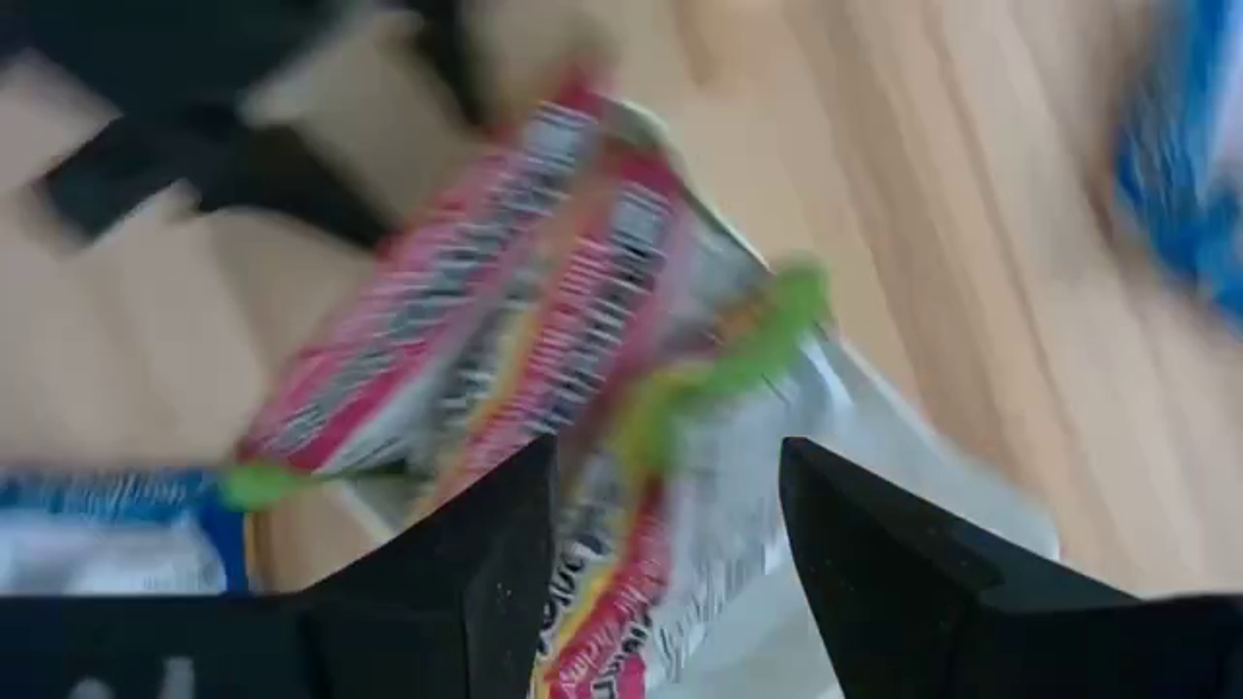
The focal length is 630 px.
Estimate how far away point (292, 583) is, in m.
0.265
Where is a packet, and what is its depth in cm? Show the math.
Position in the image: (338, 420)
Endpoints: (296, 468), (597, 131)
Span in pixels = sqrt((597 - 296)^2 + (468 - 131)^2) = 452 px
Actual span: about 11.6 cm
Depth = focal length * actual span / span in pixels = 630 * 11.6 / 452 = 16.2 cm
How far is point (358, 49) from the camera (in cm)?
24.6
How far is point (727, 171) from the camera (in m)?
0.244
